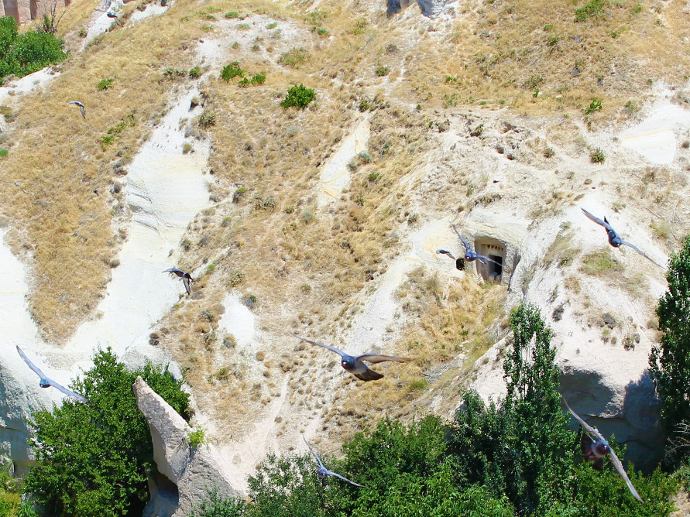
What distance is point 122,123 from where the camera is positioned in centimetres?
3760

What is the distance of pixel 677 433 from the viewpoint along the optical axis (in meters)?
26.1

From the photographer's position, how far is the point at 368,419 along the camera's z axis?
2886cm

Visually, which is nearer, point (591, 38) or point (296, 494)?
point (296, 494)

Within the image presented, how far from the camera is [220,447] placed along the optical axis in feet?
96.4

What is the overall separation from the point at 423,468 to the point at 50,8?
35122mm

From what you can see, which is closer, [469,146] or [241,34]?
[469,146]

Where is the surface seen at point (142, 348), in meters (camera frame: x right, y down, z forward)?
(-5.08, 2.28, 31.73)

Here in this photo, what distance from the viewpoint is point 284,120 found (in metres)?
36.6

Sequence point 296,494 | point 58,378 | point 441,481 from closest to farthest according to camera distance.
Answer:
point 441,481 → point 296,494 → point 58,378

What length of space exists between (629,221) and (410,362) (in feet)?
20.2

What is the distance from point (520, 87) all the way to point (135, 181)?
11021 millimetres

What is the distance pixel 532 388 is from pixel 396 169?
985 centimetres

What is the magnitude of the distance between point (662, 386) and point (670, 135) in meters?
8.34

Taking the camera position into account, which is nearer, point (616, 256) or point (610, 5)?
point (616, 256)

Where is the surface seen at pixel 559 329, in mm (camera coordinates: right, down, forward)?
(4608, 1524, 26939)

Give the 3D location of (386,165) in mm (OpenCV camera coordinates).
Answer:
(1101, -2470, 33910)

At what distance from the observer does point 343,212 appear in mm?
33425

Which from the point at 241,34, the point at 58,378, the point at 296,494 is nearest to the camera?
the point at 296,494

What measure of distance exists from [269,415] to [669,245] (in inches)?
402

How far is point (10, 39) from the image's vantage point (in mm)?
48912

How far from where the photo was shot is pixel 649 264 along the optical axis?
28.6m

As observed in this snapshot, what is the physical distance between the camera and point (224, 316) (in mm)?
31768
